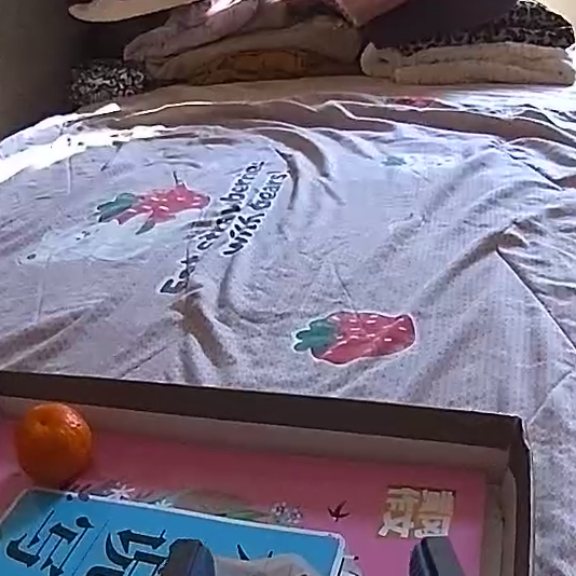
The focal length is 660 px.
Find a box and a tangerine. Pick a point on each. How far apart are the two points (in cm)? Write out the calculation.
Box: pixel (380, 442), depth ≈ 31.2 cm
Tangerine: pixel (51, 438), depth ≈ 30.6 cm
Difference across the image ≈ 16.0 cm
Depth difference = 31.2 - 30.6 = 0.6 cm
Distance = √(difference across the image² + depth difference²) = √(16.0² + 0.6²) = 16.0 cm
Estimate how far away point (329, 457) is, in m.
0.317
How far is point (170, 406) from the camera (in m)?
0.337
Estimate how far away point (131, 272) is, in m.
0.499
